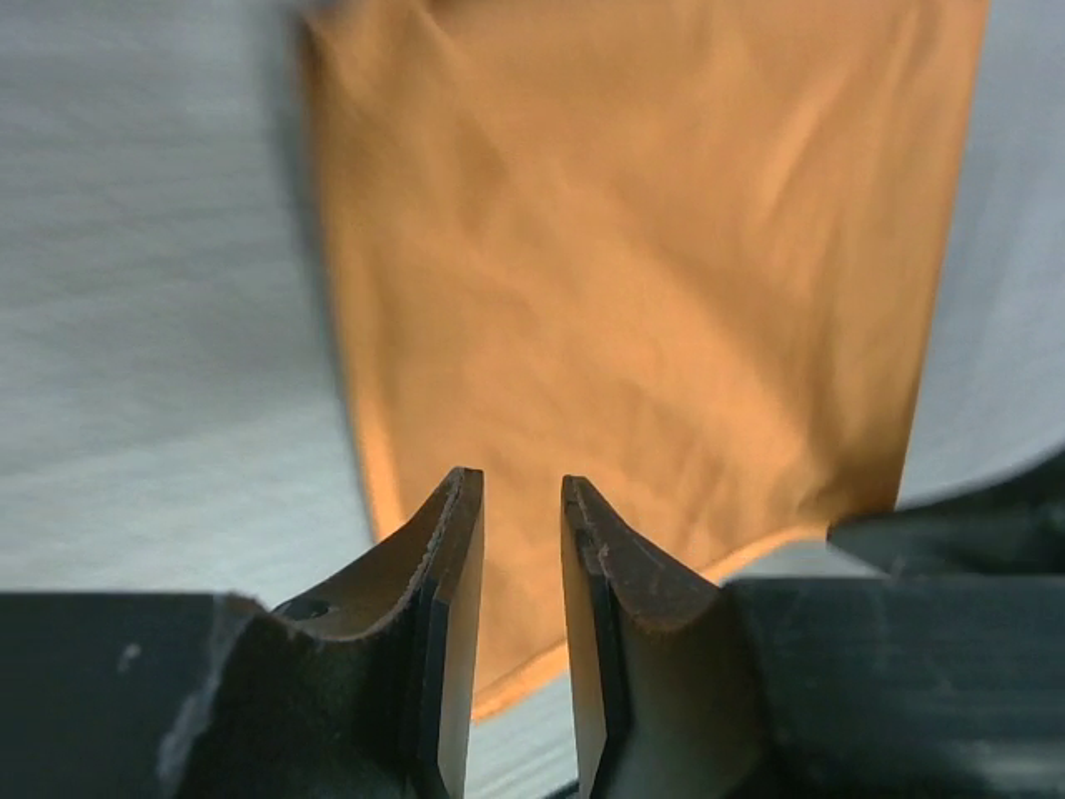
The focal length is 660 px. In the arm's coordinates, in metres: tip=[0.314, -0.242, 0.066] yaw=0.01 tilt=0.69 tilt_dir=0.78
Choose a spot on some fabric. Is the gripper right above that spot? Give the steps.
Fabric: pixel (638, 232)
Where the gripper would land: (427, 401)
Gap right in the image ≈ 0.073 m
Gap up in the image ≈ 0.043 m
Image right, in the arm's axes = (cos(yaw), sin(yaw)) = (cos(0.01), sin(0.01)) = (1.000, 0.010)
Image up, in the arm's axes = (-sin(yaw), cos(yaw)) = (-0.010, 1.000)
Move = gap right × image right + gap up × image up = 0.073 × (1.000, 0.010) + 0.043 × (-0.010, 1.000) = (0.073, 0.044) m
Target = tip + move = (0.314, -0.242) + (0.073, 0.044) = (0.387, -0.198) m
Distance to move = √(0.073² + 0.044²) = 0.085 m
Lined up (within 0.02 m)? 0.085 ≥ 0.02, so no
